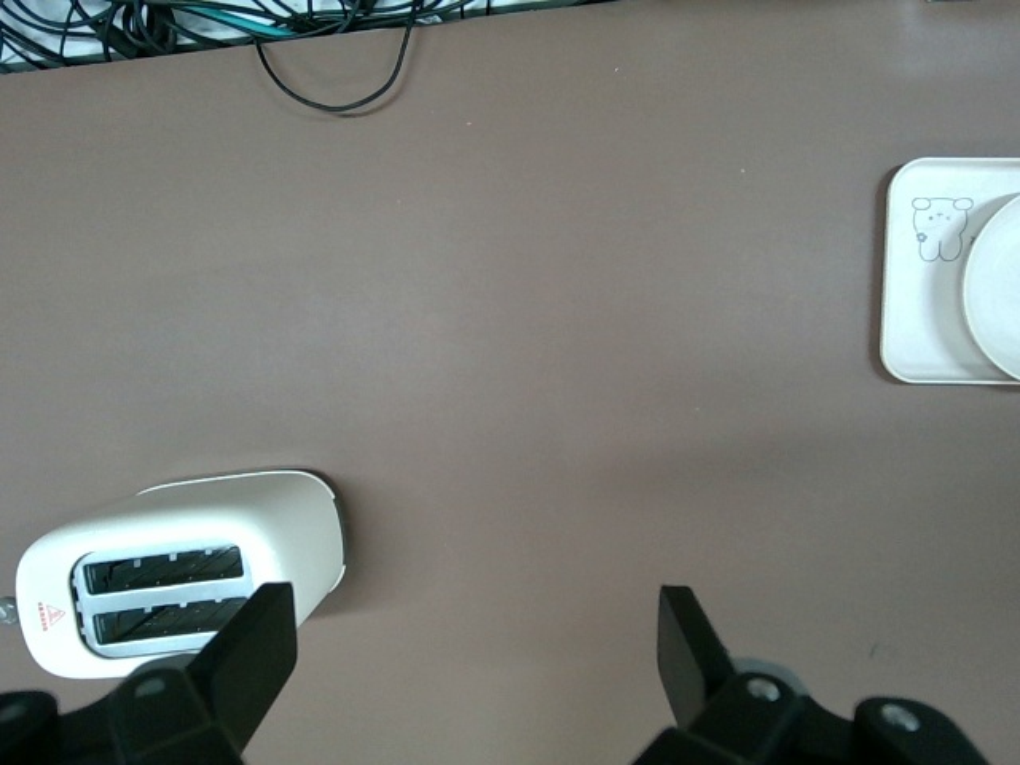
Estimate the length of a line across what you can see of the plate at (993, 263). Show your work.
Real size ≈ 14.2 cm
Opposite edges: (991, 217), (991, 360)
Apparent size = 360 - 217 = 143 px
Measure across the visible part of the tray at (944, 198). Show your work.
Real size ≈ 22.3 cm
Opposite edges: (949, 158), (949, 383)
Apparent size = 383 - 158 = 225 px
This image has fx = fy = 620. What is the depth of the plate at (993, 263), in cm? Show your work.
Depth = focal length · real size / apparent size = 620 · 14.2 / 143 = 61.6 cm
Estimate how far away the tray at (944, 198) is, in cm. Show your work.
Depth = focal length · real size / apparent size = 620 · 22.3 / 225 = 61.4 cm
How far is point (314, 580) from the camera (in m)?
0.551
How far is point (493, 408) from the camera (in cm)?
63.0
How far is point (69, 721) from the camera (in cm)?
10.3
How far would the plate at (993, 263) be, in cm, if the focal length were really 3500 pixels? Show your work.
Depth = focal length · real size / apparent size = 3500 · 14.2 / 143 = 347.6 cm
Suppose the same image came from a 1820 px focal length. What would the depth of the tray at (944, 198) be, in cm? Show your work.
Depth = focal length · real size / apparent size = 1820 · 22.3 / 225 = 180.4 cm
